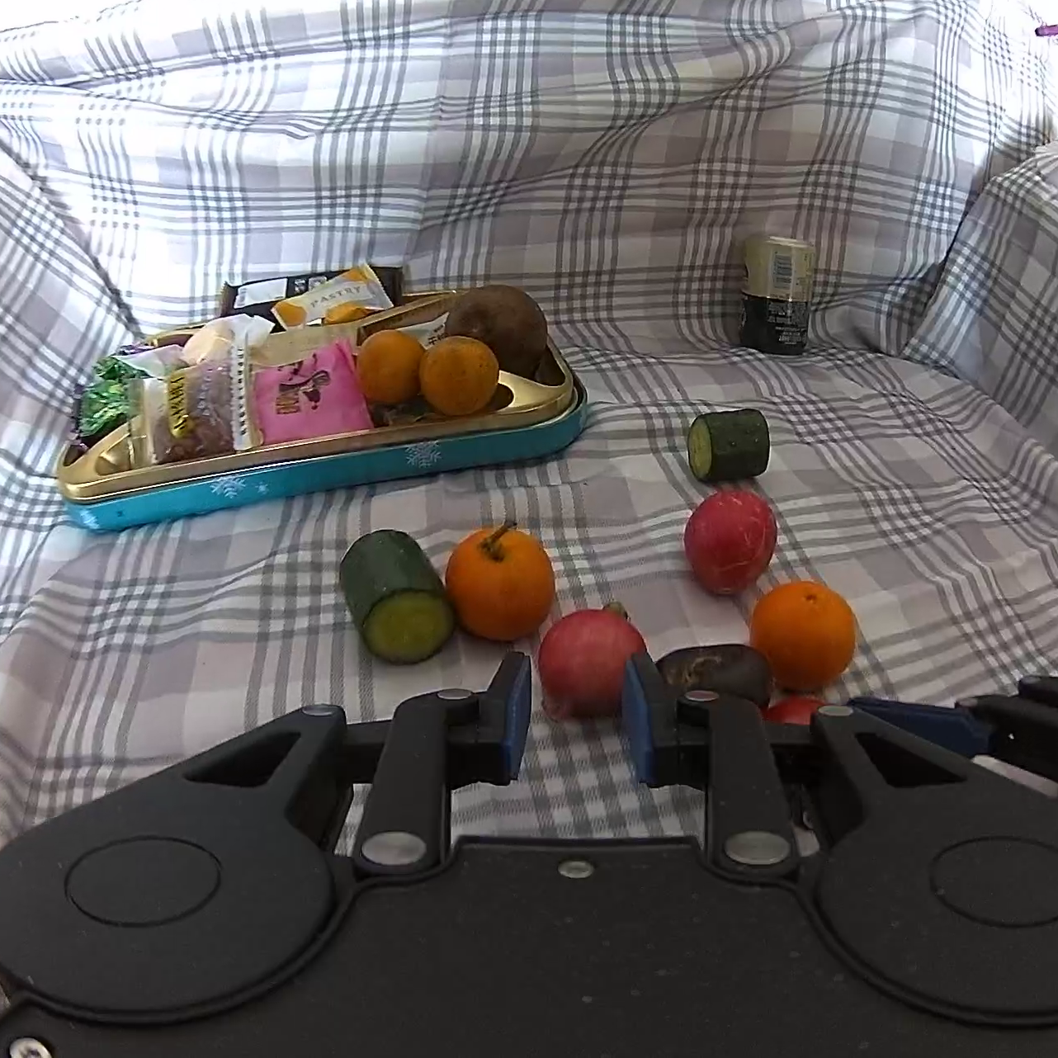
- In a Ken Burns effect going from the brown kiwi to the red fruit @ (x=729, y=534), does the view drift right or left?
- Right
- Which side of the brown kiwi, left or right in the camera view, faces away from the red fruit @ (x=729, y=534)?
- Left
